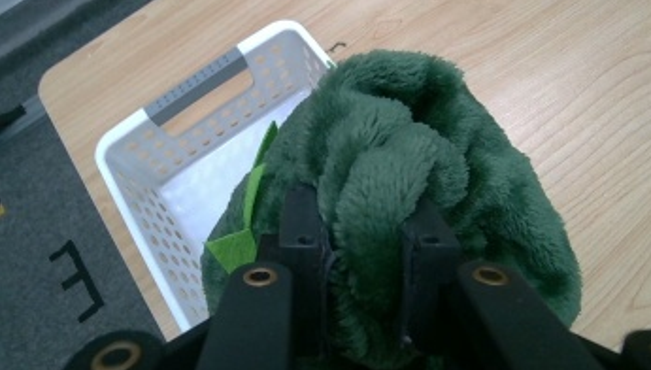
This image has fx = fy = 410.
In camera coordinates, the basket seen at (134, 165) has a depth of 30.4 cm.
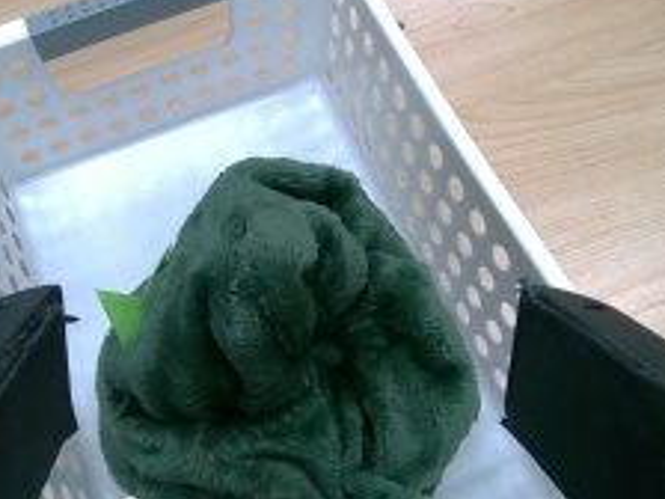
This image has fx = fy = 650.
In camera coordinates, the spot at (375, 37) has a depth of 24.7 cm.
